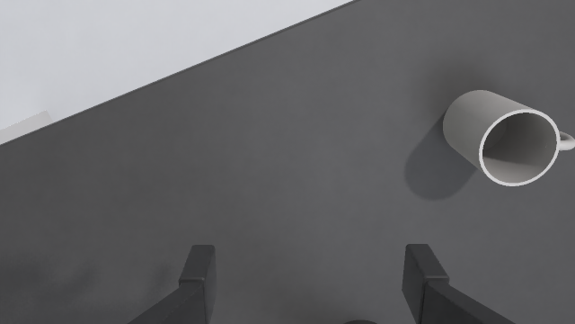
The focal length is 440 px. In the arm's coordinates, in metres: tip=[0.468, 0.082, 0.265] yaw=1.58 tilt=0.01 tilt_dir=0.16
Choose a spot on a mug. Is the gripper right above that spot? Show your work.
Mug: at (508, 141)
Spot straight below the gripper: (290, 94)
Error right in the picture ≈ 0.239 m
Error up in the picture ≈ -0.049 m
Picture right, in the arm's axes = (cos(yaw), sin(yaw)) = (cos(1.58), sin(1.58)) = (-0.009, 1.000)
Picture up, in the arm's axes = (-sin(yaw), cos(yaw)) = (-1.000, -0.009)
Move = error right × picture right + error up × picture up = 0.239 × (-0.009, 1.000) + (-0.049) × (-1.000, -0.009) = (0.047, 0.239) m
Target = tip + move = (0.468, 0.082) + (0.047, 0.239) = (0.515, 0.321) m
Distance to move = √(0.047² + 0.239²) = 0.244 m
Lined up (within 0.02 m)? 0.244 ≥ 0.02, so no
